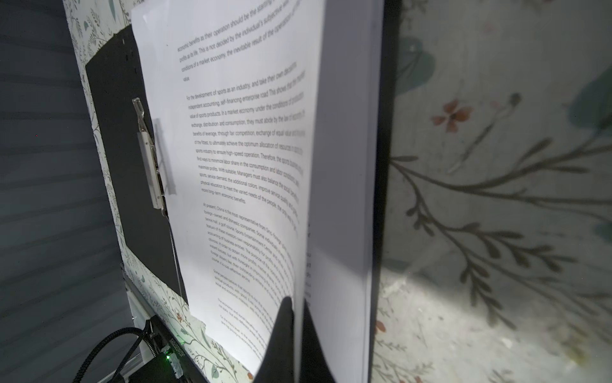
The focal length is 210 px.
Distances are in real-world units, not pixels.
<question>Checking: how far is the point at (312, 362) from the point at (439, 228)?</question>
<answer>around 67 mm</answer>
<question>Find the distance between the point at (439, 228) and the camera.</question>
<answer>around 87 mm</answer>
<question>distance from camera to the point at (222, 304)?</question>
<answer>around 211 mm</answer>
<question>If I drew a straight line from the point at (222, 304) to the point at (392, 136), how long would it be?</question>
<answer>around 209 mm</answer>
